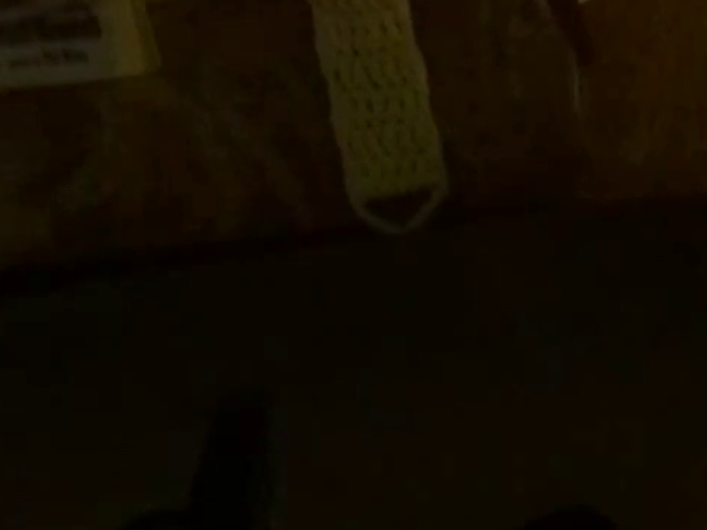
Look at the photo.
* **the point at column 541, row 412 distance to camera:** 0.388 m.
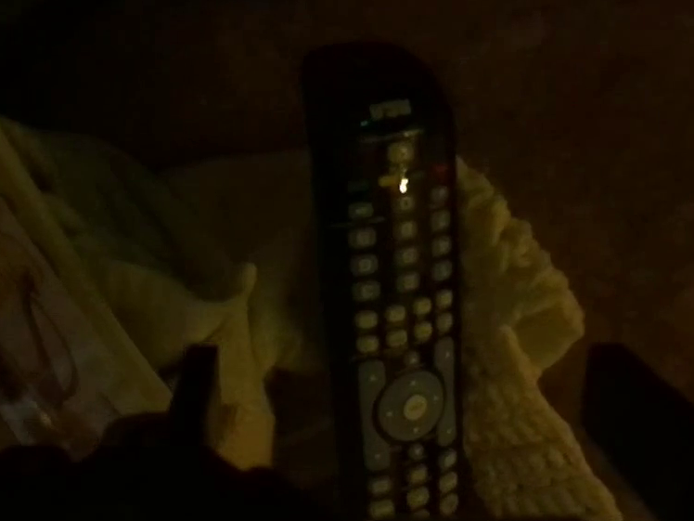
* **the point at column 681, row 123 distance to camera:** 0.231 m.
